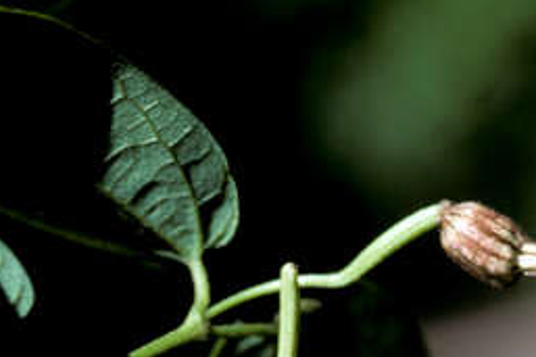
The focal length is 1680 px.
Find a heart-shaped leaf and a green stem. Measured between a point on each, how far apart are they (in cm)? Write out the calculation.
Heart-shaped leaf: pixel (167, 168), depth ≈ 18.6 cm
Green stem: pixel (349, 270), depth ≈ 18.1 cm
Offset across the image ≈ 2.3 cm
Depth offset = 18.6 - 18.1 = 0.5 cm
Total distance = √(offset across the image² + depth offset²) = √(2.3² + 0.5²) = 2.4 cm
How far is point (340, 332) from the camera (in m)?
0.227
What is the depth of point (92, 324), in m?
0.194
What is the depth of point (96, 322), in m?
0.195
